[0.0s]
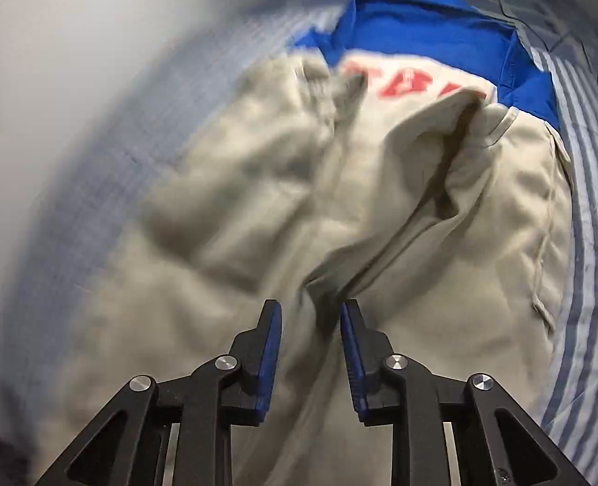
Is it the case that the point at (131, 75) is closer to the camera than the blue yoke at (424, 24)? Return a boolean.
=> False
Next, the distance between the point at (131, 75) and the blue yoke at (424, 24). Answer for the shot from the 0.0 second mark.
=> Approx. 47 centimeters
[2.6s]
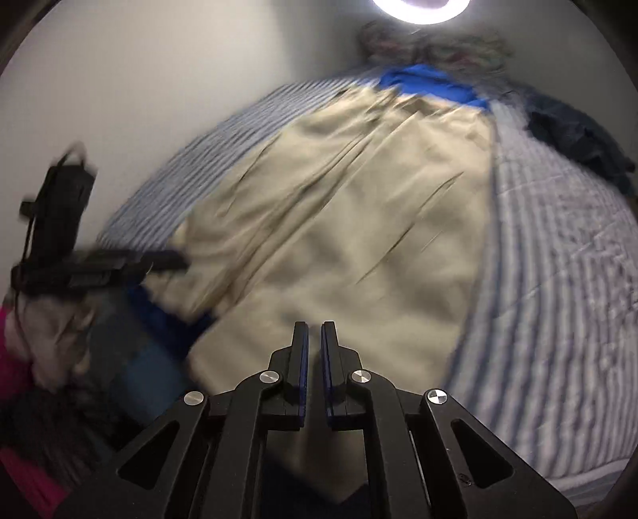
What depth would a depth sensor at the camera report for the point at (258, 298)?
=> Approx. 16 centimeters
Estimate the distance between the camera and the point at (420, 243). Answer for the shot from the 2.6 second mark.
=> Approx. 17 centimeters
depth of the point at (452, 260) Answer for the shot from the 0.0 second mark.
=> Approx. 13 centimeters
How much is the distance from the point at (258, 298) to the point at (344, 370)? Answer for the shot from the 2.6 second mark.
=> Approx. 9 centimeters
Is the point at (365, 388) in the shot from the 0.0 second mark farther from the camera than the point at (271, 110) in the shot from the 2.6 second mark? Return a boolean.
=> False
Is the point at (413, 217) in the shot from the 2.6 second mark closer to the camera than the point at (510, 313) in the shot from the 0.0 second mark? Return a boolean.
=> False
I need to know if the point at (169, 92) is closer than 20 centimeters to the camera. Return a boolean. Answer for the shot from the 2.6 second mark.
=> False
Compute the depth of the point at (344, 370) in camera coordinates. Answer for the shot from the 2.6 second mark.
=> Approx. 8 centimeters
